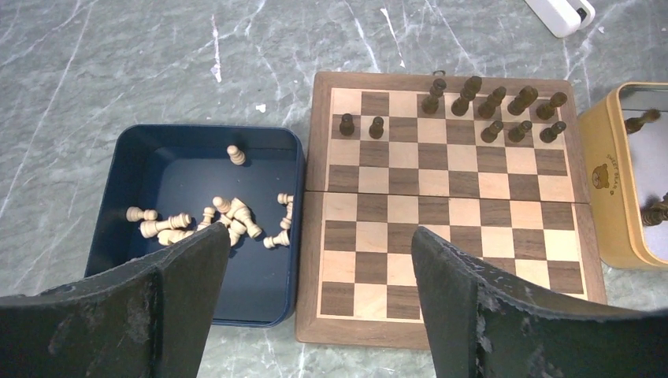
Query: Which of the pawn at pixel <490, 133> and the yellow tray at pixel <627, 185> is closer to the fingertips of the robot arm?
Result: The pawn is closer.
Query: Is the board at pixel <497, 194> located on the left relative to the gripper in this image?
Result: No
Query: In the left-right direction, how far is the blue tray at pixel <172, 169> from the fingers?
Result: Just about 17.7 cm to the left.
Query: Along the direction of approach, how far does the board at pixel <497, 194> lie ahead of the tips?
Result: Approx. 13.5 cm.
Query: how far do the fingers have to go forward to get to the blue tray at pixel <172, 169>
Result: Roughly 17.9 cm.
